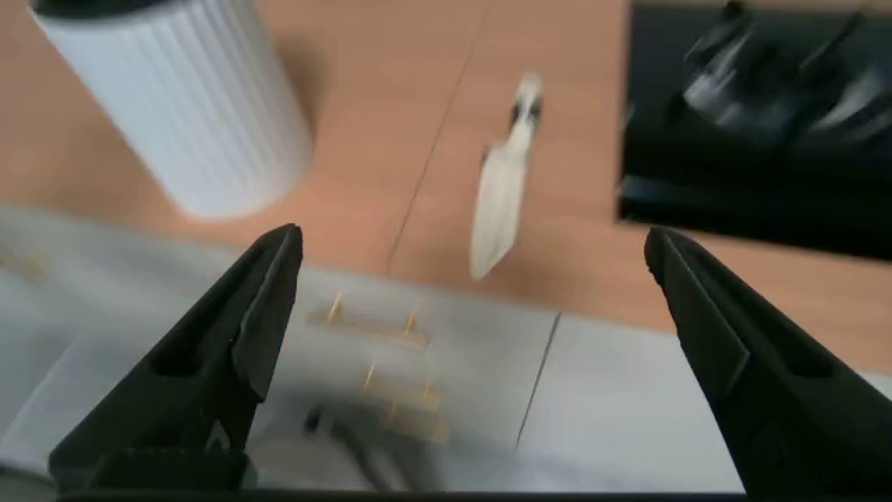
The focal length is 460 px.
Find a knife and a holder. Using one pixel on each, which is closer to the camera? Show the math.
Knife: at (505, 188), depth ≈ 44.4 cm
Holder: at (183, 103), depth ≈ 33.2 cm
Comparison: 33.2 < 44.4
Closer to the camera: holder
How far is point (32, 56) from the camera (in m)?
0.645
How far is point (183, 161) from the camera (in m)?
0.366
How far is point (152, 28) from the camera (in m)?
0.291
